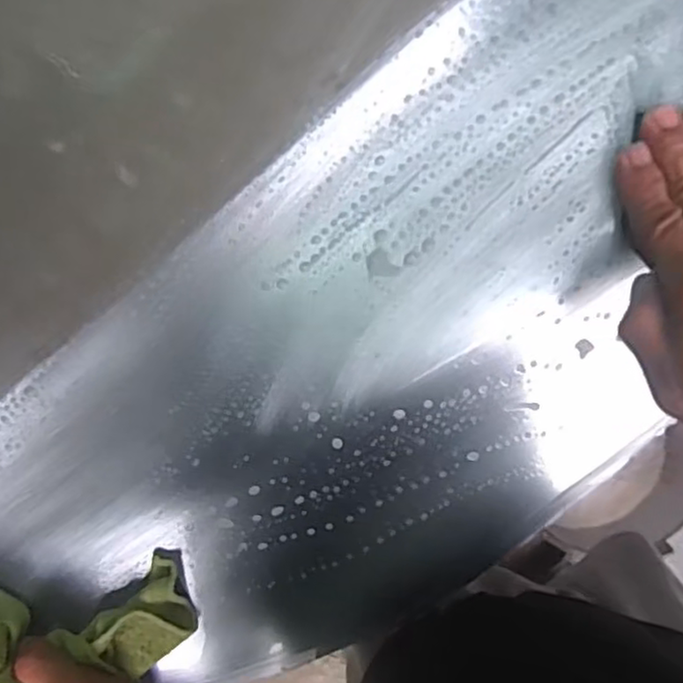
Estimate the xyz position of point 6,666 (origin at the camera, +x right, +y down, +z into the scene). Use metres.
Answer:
(-0.195, 0.189, 0.370)

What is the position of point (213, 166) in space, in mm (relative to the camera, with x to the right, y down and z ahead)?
(-69, -91, 383)

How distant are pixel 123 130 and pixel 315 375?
0.17 metres

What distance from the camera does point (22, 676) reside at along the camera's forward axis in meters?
0.36

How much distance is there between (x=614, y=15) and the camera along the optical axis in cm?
38.5

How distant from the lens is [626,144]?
14.59 inches

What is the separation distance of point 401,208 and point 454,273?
45 millimetres

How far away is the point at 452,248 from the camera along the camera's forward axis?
375mm

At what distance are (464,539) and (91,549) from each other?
22.7 centimetres

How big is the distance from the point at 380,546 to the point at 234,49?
28.8cm

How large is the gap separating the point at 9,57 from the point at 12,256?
10.2 cm

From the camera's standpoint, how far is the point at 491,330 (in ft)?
1.22

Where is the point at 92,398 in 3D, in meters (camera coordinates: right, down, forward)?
(-0.143, 0.033, 0.387)

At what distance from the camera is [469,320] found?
37.0 cm

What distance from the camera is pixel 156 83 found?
1.268 feet

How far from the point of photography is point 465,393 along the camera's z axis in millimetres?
383

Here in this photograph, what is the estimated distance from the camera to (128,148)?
0.38 m

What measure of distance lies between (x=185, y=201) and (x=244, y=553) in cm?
20.3
